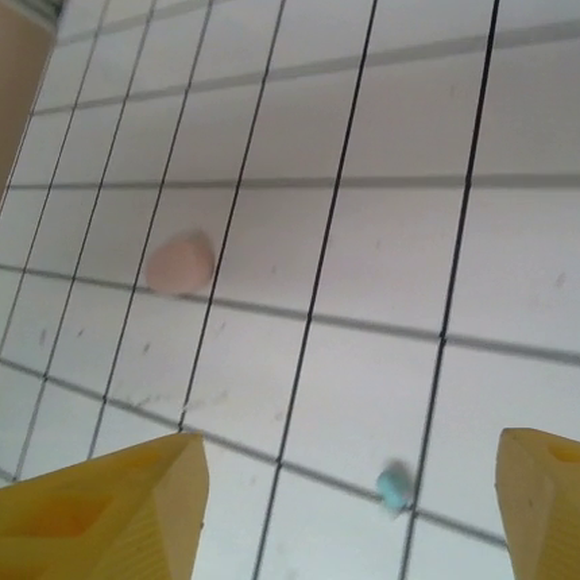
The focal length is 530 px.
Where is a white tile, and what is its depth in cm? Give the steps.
Location: (391, 236)
Endpoints: (377, 322), (398, 190)
Size in the image = √((398 - 377)² + (322 - 190)²) = 134 px
True size ≈ 9.0 cm
Distance = focal length · true size / size in the image = 530 · 9.0 / 134 = 35.6 cm
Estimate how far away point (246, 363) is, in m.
0.393
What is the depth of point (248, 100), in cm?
46.7
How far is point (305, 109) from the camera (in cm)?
42.8
